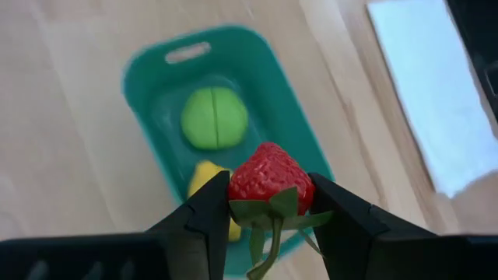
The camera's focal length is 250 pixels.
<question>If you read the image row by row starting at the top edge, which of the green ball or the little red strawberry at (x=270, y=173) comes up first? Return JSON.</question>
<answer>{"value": "the green ball"}</answer>
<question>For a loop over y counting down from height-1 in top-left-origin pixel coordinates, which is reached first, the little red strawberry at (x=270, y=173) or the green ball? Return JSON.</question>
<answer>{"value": "the little red strawberry"}</answer>
